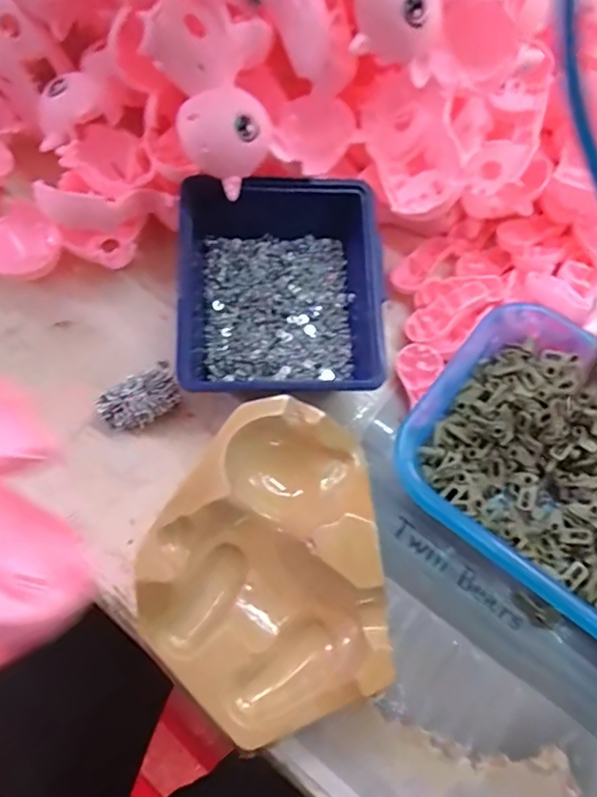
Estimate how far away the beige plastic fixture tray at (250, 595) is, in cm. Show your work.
Opposite edges: (261, 398), (259, 748)
Physical span ≈ 22.0 cm
Apparent span = sqrt((261 - 259)^2 + (748 - 398)^2) = 350 px
Focal length ≈ 550 px
Depth = focal length * physical span / apparent span = 550 * 22.0 / 350 = 34.6 cm
